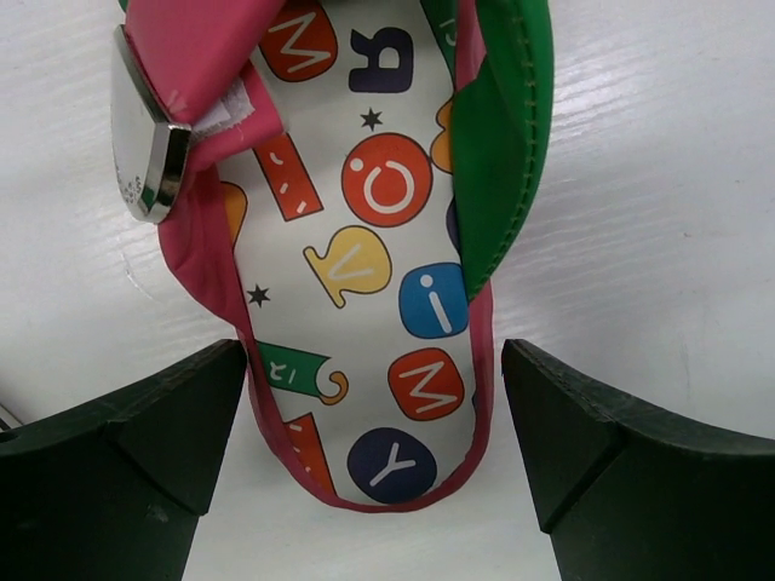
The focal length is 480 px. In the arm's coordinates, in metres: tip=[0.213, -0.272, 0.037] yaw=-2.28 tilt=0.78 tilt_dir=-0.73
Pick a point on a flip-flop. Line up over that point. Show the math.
Flip-flop: pixel (327, 239)
Going straight down, the gripper lands at: (372, 348)
Offset right in the picture ≈ -0.012 m
Offset up in the picture ≈ 0.034 m
Picture right, in the arm's axes = (cos(yaw), sin(yaw)) = (cos(-2.28), sin(-2.28)) = (-0.651, -0.759)
Picture up, in the arm's axes = (-sin(yaw), cos(yaw)) = (0.759, -0.651)
Move = offset right × picture right + offset up × picture up = -0.012 × (-0.651, -0.759) + 0.034 × (0.759, -0.651) = (0.034, -0.013) m
Target = tip + move = (0.213, -0.272) + (0.034, -0.013) = (0.247, -0.285) m
Length of the move = √(0.034² + (-0.013)²) = 0.036 m
Lined up before the move (within 0.02 m)? 0.036 ≥ 0.02, so no
